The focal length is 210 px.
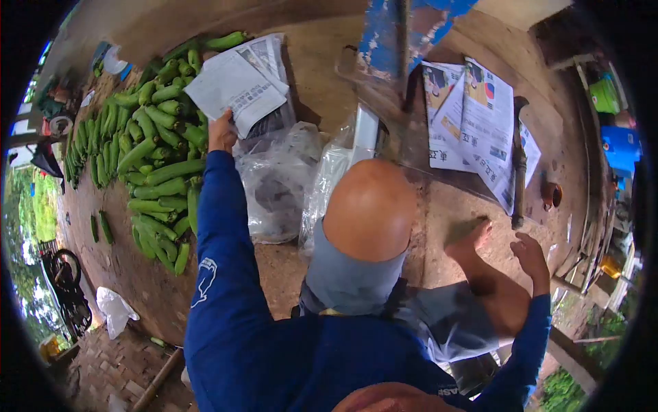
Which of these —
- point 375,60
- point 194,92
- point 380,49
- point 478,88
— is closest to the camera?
point 380,49

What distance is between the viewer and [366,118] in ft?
2.01

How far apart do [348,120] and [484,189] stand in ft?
1.52

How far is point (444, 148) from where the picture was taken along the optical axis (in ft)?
1.47

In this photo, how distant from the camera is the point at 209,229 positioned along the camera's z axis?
12.56 inches

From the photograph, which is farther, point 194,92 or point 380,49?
point 194,92

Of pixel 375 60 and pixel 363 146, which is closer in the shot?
pixel 375 60

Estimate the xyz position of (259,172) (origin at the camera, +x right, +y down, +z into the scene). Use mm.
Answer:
(-182, -98, 529)

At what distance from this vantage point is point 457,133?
43.5cm

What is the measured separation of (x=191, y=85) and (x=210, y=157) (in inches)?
11.96

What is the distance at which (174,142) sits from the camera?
56.4 cm

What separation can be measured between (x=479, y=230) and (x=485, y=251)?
0.557ft

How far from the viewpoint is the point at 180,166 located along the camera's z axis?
0.59 meters

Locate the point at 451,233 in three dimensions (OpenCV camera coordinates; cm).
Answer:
(47.2, 9.1, 71.6)

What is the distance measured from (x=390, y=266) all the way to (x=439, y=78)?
0.46 m

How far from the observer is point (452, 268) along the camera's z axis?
0.77 meters

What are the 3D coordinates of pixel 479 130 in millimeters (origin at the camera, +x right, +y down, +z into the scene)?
(401, -210, 425)

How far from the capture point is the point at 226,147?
45.7 cm

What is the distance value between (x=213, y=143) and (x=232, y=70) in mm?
259

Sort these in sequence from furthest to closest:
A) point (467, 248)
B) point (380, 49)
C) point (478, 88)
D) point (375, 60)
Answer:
point (467, 248), point (478, 88), point (375, 60), point (380, 49)

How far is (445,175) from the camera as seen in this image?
48.2cm

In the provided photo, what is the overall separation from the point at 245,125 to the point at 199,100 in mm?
185

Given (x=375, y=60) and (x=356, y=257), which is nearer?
(x=356, y=257)
